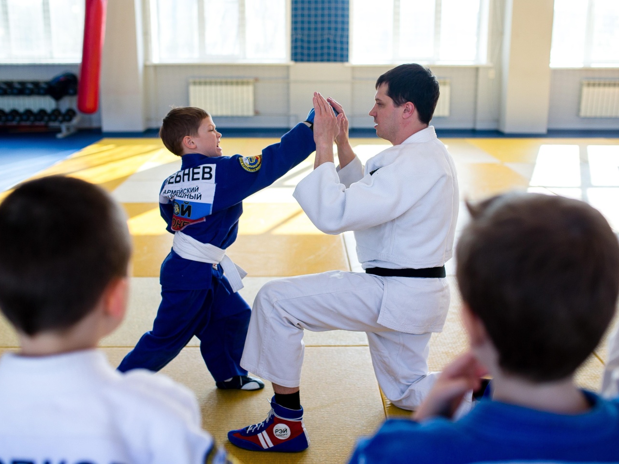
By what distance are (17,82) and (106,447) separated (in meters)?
11.3

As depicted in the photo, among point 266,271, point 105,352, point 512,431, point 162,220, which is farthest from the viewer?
point 162,220

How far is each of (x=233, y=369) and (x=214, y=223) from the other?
64 centimetres

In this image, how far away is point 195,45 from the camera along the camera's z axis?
11071mm

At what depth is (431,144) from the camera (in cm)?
230

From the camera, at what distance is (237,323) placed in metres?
2.52

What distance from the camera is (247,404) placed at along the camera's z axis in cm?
246

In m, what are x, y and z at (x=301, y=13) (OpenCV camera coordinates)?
(-0.15, -3.80, 10.63)

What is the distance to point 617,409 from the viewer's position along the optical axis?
937mm

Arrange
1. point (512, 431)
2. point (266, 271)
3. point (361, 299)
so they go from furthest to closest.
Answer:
point (266, 271)
point (361, 299)
point (512, 431)

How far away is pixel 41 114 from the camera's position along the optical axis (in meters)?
10.6

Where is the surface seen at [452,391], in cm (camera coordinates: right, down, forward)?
(23, 26, 99)

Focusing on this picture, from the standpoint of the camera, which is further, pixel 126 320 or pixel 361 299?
pixel 126 320

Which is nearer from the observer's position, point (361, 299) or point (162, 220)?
point (361, 299)

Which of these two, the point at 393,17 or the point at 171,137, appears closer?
the point at 171,137

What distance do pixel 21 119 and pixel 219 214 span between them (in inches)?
382

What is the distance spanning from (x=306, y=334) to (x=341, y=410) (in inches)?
30.0

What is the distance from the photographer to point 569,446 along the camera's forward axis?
0.86 metres

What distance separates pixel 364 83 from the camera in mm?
11007

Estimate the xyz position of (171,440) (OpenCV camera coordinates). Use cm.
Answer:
(-21, 31, 92)

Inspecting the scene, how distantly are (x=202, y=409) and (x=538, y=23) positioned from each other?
992 centimetres

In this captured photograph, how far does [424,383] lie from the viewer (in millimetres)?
2324

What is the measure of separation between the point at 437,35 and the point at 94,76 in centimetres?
589
